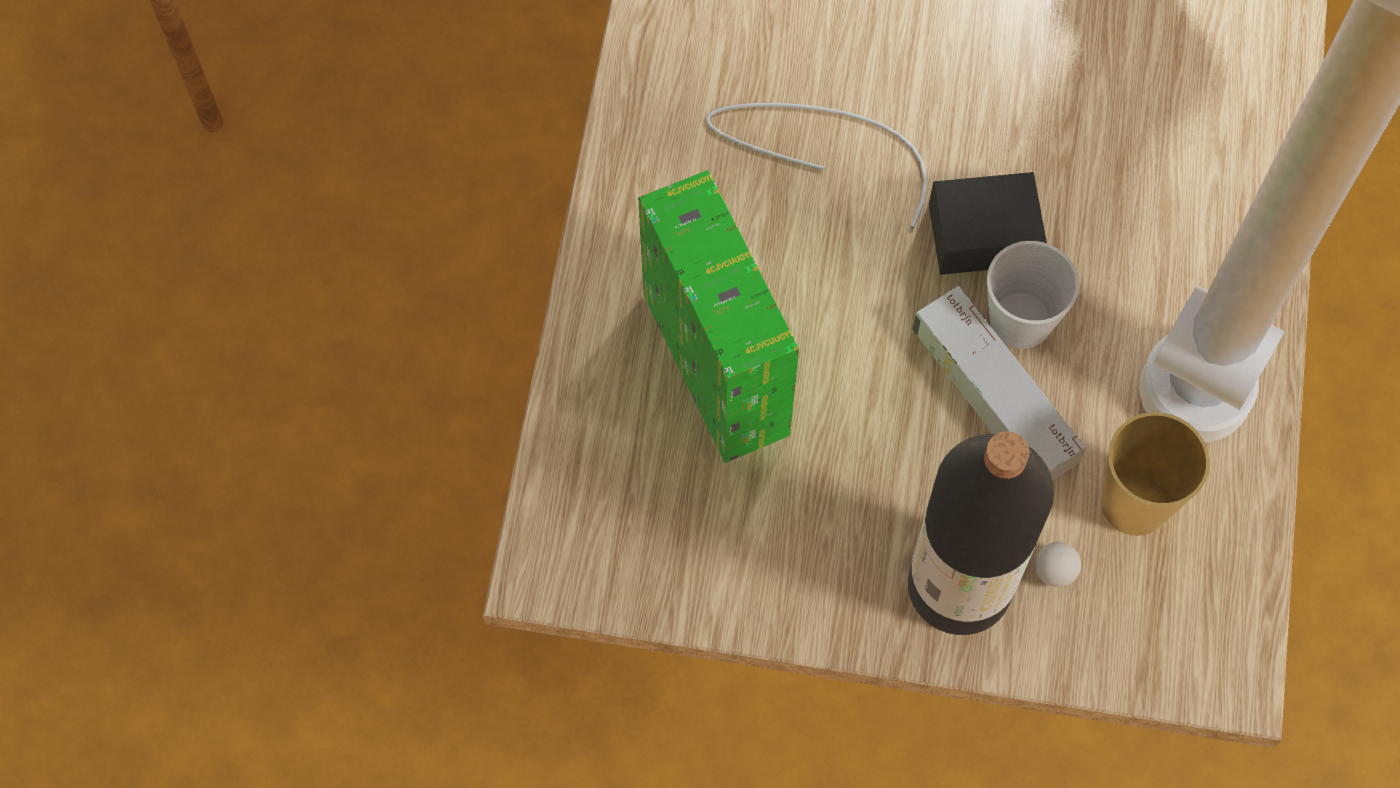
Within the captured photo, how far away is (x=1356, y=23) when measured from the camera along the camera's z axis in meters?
1.361

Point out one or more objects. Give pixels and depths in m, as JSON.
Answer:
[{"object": "box", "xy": [717, 316], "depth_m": 1.733}]

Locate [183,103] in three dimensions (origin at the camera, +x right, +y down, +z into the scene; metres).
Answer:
(-0.673, -0.379, 2.868)

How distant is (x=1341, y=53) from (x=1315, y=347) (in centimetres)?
139.8

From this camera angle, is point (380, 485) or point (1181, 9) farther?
point (380, 485)

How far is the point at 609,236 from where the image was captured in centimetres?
196.9

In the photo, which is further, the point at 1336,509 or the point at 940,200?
the point at 1336,509

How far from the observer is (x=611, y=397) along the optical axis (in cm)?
190.9

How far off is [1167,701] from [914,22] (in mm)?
674

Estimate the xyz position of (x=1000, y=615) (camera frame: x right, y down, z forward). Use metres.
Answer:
(0.248, 0.183, 1.816)

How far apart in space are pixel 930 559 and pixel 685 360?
292 millimetres

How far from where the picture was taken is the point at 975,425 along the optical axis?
74.78 inches

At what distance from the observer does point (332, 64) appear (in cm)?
289.0

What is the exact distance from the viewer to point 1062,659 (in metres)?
1.819

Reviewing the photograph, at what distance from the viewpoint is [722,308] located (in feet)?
5.693

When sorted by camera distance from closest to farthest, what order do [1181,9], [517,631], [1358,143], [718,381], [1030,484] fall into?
1. [1358,143]
2. [1030,484]
3. [718,381]
4. [1181,9]
5. [517,631]

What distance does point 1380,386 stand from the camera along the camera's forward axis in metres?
2.714

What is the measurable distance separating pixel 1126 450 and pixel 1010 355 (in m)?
0.130
